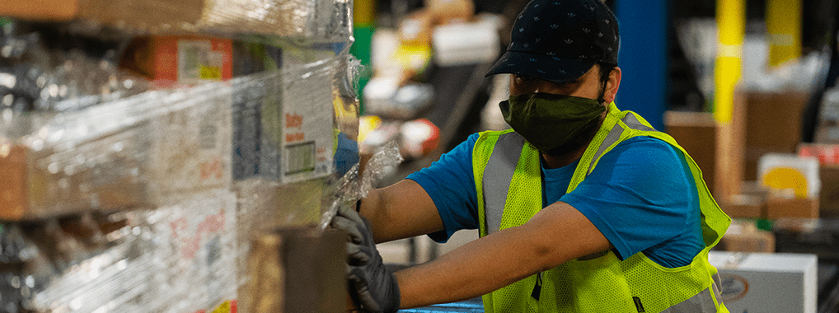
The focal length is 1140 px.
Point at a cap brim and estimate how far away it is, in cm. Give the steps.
Position in the image: (541, 66)
Endpoints: (494, 63), (590, 69)
Apparent size = √((590 - 494)² + (69 - 63)²) = 96 px
Physical size ≈ 14.9 cm
Depth = focal length · physical size / apparent size = 1140 · 14.9 / 96 = 176.9 cm
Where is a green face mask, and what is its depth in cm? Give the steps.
Position in the image: (549, 118)
Endpoints: (504, 119), (605, 109)
Apparent size = √((605 - 504)² + (119 - 109)²) = 101 px
Physical size ≈ 16.1 cm
Depth = focal length · physical size / apparent size = 1140 · 16.1 / 101 = 181.7 cm
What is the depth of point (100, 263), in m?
1.263
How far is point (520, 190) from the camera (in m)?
1.902
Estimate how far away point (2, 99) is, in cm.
121.8
